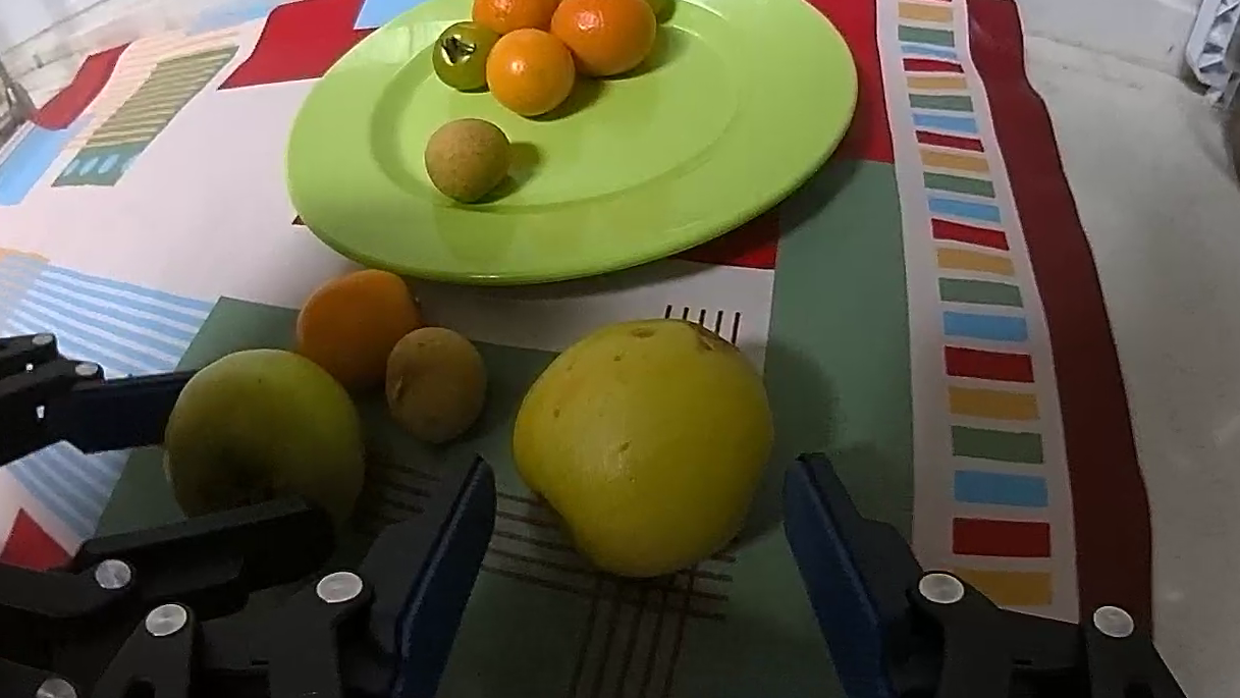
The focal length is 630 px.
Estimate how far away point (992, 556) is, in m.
0.120
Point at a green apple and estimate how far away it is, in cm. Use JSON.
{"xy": [264, 424], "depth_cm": 11.1}
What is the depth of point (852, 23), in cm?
25.6
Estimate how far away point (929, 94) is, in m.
0.229
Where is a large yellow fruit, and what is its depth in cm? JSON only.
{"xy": [643, 433], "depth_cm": 10.0}
